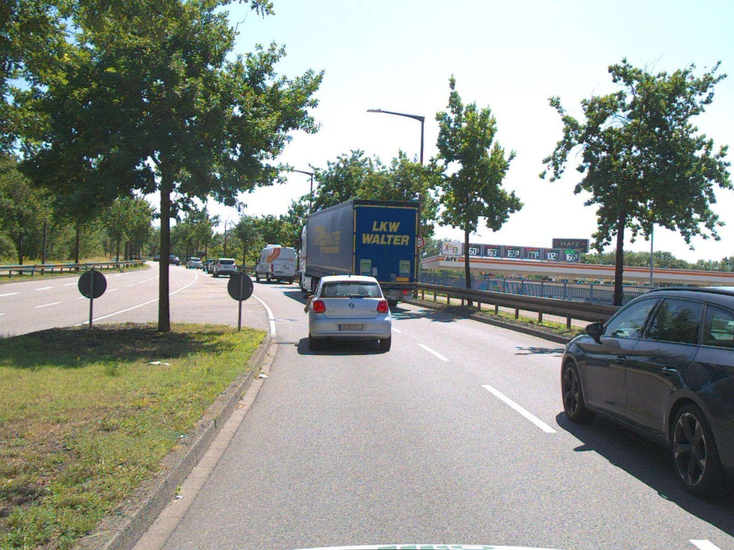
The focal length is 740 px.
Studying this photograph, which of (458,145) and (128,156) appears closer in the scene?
(128,156)

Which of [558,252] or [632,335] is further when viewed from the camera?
[558,252]

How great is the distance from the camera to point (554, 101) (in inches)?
687

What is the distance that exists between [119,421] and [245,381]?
277 centimetres

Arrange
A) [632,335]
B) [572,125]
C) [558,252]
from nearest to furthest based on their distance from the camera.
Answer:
[632,335] < [572,125] < [558,252]

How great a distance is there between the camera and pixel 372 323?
1425cm

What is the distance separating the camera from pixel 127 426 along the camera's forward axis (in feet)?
21.2

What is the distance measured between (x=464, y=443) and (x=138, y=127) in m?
11.9

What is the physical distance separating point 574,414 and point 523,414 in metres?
0.56

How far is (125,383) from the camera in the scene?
31.0 ft

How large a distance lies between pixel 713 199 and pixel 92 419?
12711 mm

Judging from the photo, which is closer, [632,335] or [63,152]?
[632,335]

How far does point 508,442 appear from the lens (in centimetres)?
684

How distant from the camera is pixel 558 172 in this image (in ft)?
57.9

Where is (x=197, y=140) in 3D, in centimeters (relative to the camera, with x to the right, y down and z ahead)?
(-326, -248, 1437)

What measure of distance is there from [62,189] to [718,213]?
14.5 m

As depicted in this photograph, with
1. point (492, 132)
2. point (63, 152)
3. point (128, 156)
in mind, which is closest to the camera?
point (128, 156)

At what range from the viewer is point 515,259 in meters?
60.5

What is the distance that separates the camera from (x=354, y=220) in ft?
90.6

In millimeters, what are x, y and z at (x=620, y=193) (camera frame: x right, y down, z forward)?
(5589, -1716, 16080)

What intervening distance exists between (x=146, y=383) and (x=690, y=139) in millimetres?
12621

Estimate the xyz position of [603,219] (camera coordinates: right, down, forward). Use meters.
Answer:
(5.95, -1.34, 18.41)

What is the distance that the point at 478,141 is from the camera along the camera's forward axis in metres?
27.1
